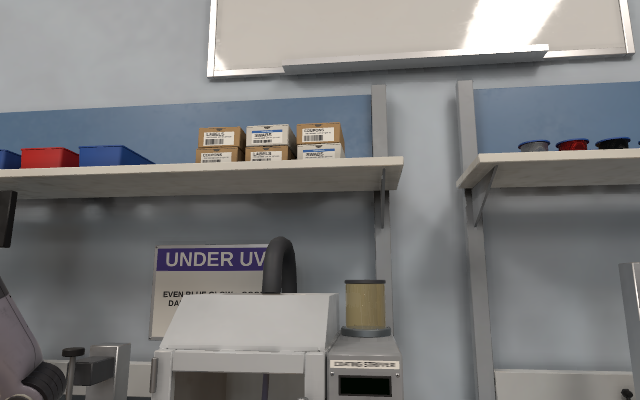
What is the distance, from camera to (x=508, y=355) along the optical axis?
1078 mm

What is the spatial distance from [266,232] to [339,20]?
66.5 cm

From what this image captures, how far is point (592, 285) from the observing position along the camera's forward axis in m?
1.087

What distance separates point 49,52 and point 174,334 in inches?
46.23

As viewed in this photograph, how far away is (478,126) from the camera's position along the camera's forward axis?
45.56 inches

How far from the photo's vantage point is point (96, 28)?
1.403 metres

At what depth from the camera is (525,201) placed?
1.145 meters

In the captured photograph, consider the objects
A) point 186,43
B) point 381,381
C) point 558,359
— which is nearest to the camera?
point 381,381

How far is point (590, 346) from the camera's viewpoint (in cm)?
106.1

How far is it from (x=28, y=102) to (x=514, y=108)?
1.461m

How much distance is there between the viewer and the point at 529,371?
101.4cm

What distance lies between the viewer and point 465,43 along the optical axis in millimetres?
1235

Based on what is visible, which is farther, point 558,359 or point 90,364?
point 558,359

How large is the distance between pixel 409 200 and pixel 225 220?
1.693 ft

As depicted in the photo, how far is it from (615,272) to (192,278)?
109.9cm

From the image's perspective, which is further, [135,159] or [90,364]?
[135,159]

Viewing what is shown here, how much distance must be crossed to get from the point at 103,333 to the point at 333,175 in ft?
2.609

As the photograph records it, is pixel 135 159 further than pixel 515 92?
No

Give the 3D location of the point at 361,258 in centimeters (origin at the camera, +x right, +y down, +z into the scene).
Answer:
(11.1, 15.7, 116.5)

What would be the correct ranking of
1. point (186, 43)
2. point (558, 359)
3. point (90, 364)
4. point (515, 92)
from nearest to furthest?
point (90, 364)
point (558, 359)
point (515, 92)
point (186, 43)

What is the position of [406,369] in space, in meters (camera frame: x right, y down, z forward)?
(0.219, 0.429, 1.099)

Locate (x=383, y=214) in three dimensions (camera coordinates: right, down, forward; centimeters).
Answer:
(15.5, 3.5, 106.1)

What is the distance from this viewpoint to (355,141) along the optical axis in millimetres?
1188
